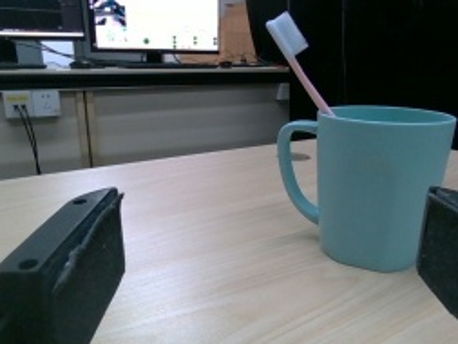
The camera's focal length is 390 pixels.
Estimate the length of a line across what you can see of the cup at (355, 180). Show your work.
Real size ≈ 12.4 cm
Edge pixels: (337, 262), (372, 105)
Size in the image = √((372 - 337)² + (262 - 105)²) = 161 px
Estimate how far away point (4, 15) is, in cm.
148.9
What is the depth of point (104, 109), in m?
1.440
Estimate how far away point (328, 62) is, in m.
1.466
